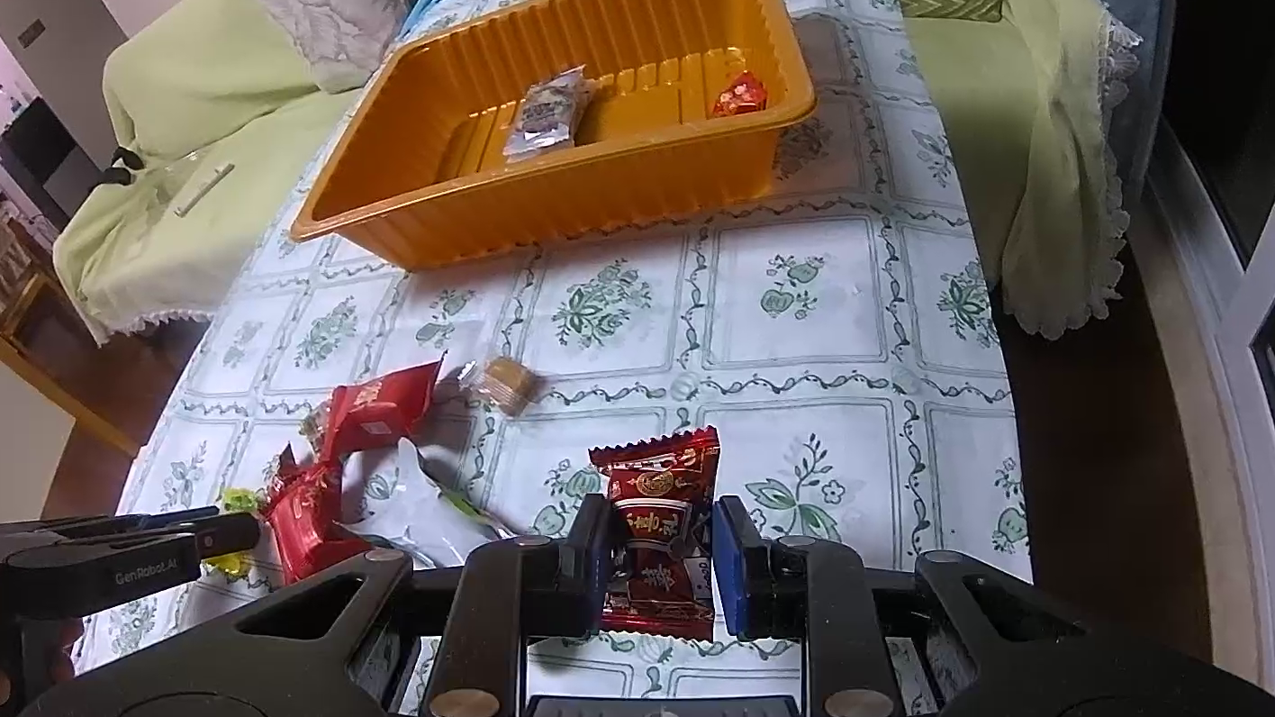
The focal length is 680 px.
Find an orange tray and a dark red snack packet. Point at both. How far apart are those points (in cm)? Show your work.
Orange tray: at (719, 31), depth ≈ 41.3 cm
Dark red snack packet: at (660, 482), depth ≈ 13.9 cm
Offset across the image ≈ 24.4 cm
Depth offset = 41.3 - 13.9 = 27.4 cm
Distance = sqrt(offset across the image^2 + depth offset^2) = sqrt(24.4^2 + 27.4^2) = 36.7 cm
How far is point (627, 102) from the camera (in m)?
0.415
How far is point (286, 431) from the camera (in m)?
0.325
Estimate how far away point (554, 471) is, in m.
0.265
